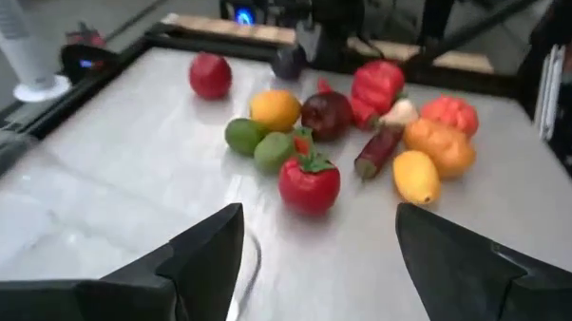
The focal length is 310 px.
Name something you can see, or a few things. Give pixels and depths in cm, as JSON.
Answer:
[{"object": "red tomato", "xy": [309, 181], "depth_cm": 31.6}]

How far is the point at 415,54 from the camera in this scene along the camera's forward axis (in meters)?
0.57

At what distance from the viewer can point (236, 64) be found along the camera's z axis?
0.60m

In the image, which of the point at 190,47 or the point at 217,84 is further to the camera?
the point at 190,47

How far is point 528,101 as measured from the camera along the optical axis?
55.2 centimetres

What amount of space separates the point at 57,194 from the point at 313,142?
12.63 inches

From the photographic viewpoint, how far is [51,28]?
2.59m

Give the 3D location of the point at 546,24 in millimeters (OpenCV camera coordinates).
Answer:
(434, -227, 502)

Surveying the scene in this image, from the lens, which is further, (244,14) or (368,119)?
(244,14)

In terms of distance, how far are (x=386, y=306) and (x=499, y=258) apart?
25.4cm

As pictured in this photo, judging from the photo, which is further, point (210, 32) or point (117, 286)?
point (210, 32)

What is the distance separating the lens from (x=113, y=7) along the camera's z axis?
3.01 meters

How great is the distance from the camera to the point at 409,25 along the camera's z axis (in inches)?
119.99

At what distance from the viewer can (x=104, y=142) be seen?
1.376 ft

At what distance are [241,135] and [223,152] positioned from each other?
0.04 metres

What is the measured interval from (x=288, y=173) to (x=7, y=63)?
272.6 cm

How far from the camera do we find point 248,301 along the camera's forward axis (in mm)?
280

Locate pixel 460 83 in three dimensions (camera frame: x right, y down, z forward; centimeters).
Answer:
(33.7, -15.0, 58.7)
